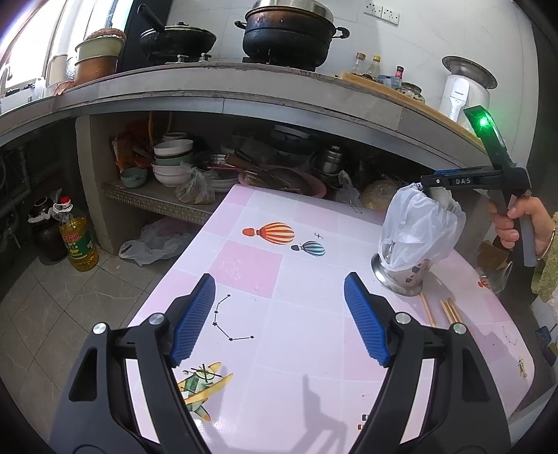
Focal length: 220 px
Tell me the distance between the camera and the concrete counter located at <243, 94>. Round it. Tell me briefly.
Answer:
15 in.
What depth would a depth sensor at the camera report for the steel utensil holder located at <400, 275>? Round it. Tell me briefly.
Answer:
About 12 in from the camera.
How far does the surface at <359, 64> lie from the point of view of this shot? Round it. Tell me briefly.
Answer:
Looks like 27 in.
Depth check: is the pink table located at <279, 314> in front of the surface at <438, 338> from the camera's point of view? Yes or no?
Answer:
no
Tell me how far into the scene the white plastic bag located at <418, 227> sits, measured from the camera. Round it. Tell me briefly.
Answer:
About 10 in.
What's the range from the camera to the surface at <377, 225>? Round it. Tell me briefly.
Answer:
The surface at <377, 225> sits about 20 in away.
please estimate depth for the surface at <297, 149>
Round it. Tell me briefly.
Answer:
32 in, roughly.
